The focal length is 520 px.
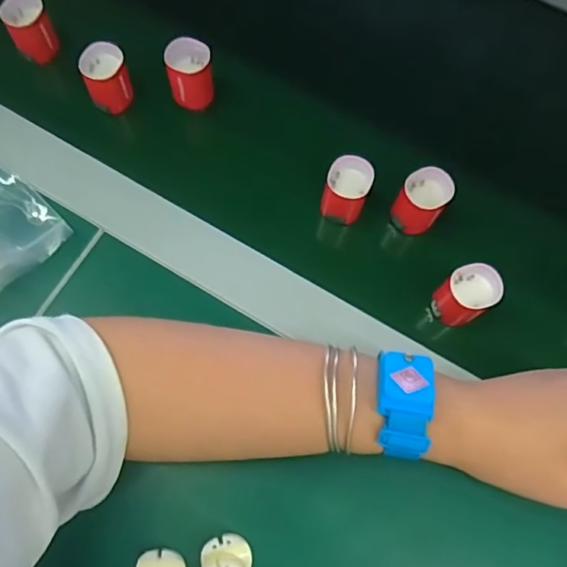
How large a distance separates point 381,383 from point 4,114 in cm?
32.0

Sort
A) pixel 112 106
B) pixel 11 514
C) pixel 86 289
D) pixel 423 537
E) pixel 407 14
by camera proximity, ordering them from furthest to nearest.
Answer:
pixel 407 14, pixel 112 106, pixel 86 289, pixel 423 537, pixel 11 514

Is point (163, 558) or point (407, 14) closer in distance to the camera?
point (163, 558)

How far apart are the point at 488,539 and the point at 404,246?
210 millimetres

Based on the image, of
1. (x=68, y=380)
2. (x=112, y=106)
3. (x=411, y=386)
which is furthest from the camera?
(x=112, y=106)

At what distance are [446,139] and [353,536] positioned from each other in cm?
69.1

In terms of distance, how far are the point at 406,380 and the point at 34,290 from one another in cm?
23.1

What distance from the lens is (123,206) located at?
35.1 cm

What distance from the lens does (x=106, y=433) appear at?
238 mm

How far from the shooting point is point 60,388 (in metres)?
0.216

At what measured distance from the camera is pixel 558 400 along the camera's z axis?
0.248 metres

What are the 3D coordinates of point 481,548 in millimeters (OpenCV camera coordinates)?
(112, 151, 289)

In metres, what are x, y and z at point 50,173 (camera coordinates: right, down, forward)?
(-0.159, -0.074, 0.353)

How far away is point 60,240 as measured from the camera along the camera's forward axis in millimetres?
330

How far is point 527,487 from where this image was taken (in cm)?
25.2

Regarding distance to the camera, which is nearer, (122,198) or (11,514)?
(11,514)

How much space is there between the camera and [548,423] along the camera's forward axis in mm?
246

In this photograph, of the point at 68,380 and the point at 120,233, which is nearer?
the point at 68,380

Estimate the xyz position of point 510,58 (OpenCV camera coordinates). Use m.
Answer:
(0.314, -0.309, 0.792)

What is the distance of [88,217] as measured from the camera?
0.343 meters

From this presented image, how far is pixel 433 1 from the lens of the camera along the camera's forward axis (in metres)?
0.783

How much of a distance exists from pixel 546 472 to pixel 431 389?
0.064 meters

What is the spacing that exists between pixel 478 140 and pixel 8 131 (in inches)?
26.81
